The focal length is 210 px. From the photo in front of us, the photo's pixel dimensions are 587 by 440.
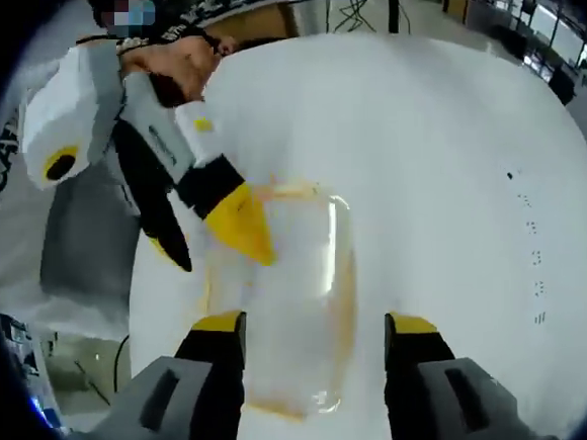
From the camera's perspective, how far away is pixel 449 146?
0.725 feet

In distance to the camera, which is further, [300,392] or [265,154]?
[265,154]

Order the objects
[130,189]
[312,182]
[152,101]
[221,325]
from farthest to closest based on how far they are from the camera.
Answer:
[312,182]
[130,189]
[221,325]
[152,101]

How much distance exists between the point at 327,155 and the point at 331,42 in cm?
38.4

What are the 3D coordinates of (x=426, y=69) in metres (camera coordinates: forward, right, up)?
(0.290, 0.262, 0.311)

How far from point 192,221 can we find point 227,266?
88mm

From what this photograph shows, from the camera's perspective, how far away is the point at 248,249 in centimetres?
10.8

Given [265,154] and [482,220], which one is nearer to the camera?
[482,220]

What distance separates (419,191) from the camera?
211 mm

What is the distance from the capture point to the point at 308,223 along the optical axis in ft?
0.752

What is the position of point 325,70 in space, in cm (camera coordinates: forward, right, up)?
(33.5, 5.5, 28.9)

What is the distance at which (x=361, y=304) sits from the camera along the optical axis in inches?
7.30

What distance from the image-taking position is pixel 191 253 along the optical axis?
251mm

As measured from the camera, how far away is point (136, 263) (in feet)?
0.889

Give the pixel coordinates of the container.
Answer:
[282,298]

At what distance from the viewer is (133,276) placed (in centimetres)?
26.3

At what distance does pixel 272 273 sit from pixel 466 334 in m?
0.220

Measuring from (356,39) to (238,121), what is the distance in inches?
15.09
